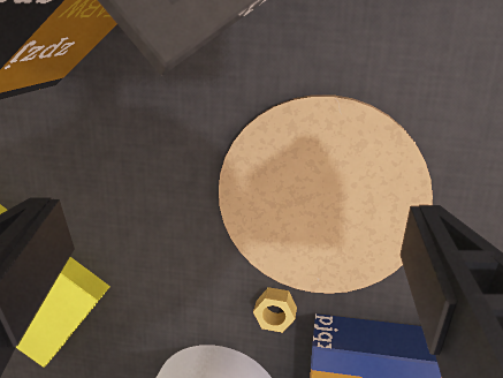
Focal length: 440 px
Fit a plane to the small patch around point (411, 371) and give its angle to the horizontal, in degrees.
0

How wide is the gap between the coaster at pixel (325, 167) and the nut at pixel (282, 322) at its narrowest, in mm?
5

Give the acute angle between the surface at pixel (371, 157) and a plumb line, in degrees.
90

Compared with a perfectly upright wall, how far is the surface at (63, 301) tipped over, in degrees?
90

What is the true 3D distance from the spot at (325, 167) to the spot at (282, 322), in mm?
73

